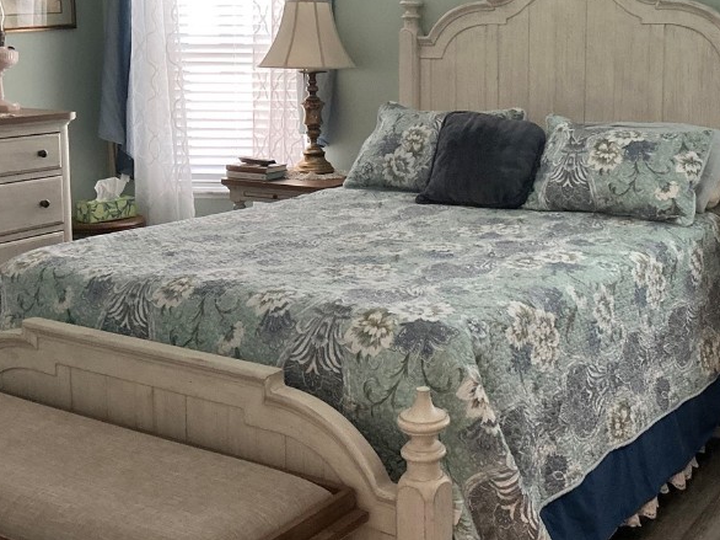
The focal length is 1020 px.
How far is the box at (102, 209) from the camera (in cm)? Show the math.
Endpoints: (74, 214), (137, 205)
Real size ≈ 29.9 cm
Size in the image = √((137 − 74)² + (214 − 205)²) = 64 px
Depth = focal length × real size ÷ size in the image = 1020 × 29.9 ÷ 64 = 476.5 cm
